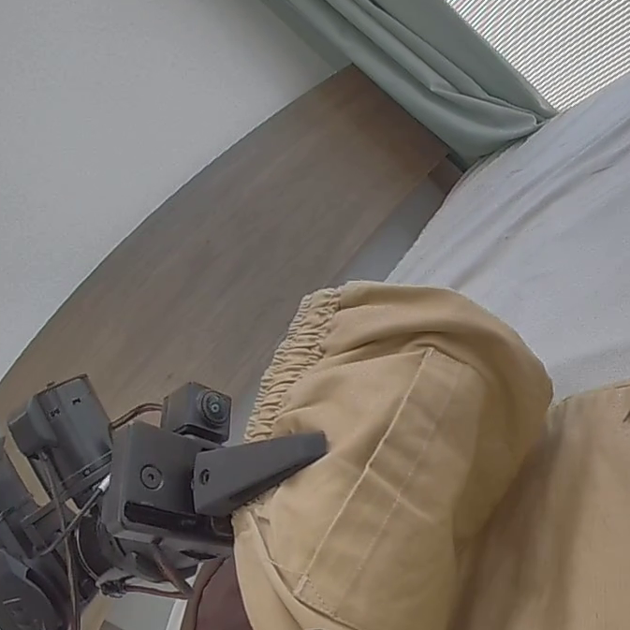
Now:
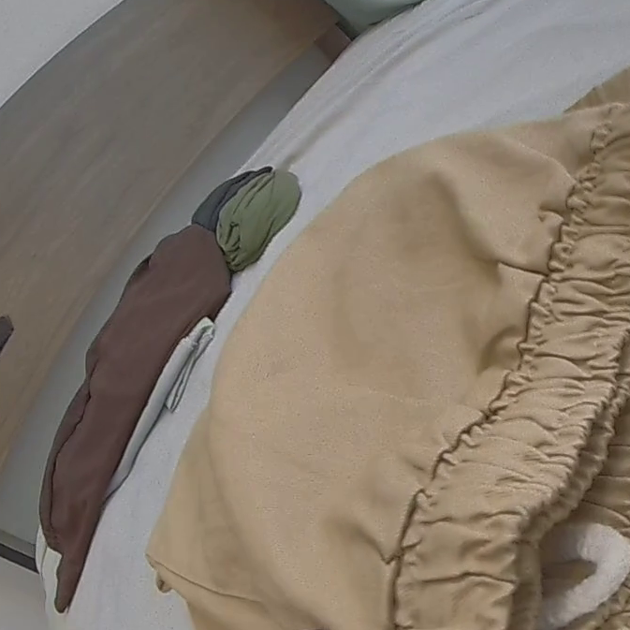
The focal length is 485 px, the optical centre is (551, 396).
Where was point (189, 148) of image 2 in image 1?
[317, 278]
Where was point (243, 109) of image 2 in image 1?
[366, 241]
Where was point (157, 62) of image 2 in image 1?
[284, 195]
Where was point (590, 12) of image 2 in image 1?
out of view
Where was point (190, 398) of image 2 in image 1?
hidden
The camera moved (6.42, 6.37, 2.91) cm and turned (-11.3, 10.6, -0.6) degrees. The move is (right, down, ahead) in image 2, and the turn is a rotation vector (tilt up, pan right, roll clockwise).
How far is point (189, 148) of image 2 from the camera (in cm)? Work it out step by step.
Match in image 1: (317, 278)
Lens distortion: too large to triangulate
Depth by eye ~ 81.1 cm
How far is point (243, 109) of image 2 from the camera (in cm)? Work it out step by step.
Match in image 1: (366, 241)
Lens distortion: too large to triangulate
Depth by eye ~ 90.1 cm
